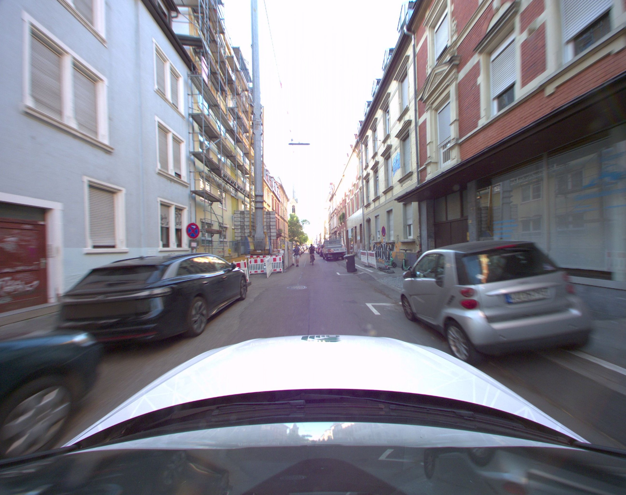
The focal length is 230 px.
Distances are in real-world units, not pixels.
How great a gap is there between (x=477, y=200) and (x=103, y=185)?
12.1m

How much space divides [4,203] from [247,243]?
1202cm

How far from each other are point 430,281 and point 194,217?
12688 mm

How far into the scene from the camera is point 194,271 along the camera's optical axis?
187 inches

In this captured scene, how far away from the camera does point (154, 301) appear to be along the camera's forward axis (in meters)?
3.58

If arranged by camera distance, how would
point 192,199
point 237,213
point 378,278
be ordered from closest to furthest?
point 378,278, point 192,199, point 237,213

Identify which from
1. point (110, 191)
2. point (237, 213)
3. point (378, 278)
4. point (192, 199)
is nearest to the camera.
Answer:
point (110, 191)

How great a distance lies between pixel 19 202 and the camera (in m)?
5.40

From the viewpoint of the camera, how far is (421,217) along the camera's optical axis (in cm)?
1134

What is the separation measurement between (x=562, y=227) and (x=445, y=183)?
10.5 feet

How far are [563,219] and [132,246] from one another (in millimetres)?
12985

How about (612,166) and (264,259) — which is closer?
(612,166)

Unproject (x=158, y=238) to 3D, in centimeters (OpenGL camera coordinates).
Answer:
(-670, 33, -987)

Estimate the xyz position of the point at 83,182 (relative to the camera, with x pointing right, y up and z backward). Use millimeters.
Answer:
(-6793, 1829, -6791)

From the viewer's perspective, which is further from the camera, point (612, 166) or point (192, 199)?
point (192, 199)

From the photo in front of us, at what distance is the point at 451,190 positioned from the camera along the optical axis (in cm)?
897

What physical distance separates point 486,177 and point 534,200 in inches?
60.2

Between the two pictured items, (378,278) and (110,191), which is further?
(378,278)

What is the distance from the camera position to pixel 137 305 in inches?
140

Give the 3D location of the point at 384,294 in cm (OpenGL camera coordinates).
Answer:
(220, -156, -769)

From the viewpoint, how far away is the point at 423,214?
11136 mm

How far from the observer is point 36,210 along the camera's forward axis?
5.94 meters

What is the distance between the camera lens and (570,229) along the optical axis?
5317 mm
